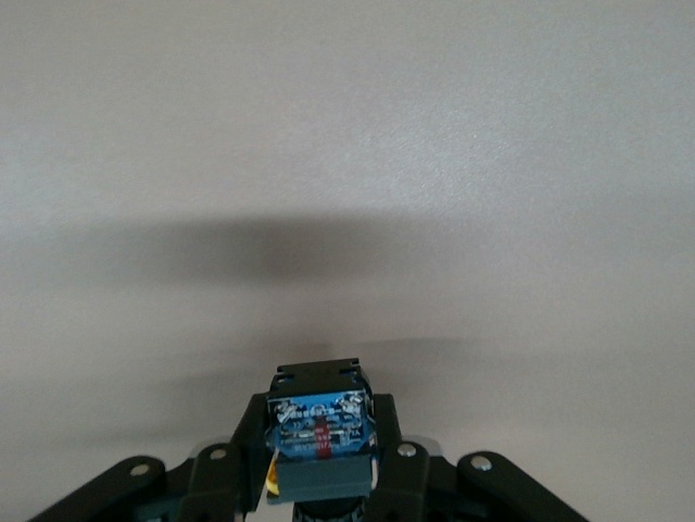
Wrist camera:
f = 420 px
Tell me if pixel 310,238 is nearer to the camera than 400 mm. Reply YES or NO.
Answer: YES
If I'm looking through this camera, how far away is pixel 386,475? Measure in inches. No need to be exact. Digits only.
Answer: 4
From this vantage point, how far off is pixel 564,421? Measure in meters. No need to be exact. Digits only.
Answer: 0.20
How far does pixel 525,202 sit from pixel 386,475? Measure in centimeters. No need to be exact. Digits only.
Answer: 14
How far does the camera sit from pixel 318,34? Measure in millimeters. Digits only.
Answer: 178
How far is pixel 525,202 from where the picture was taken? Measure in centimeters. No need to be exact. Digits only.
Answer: 19
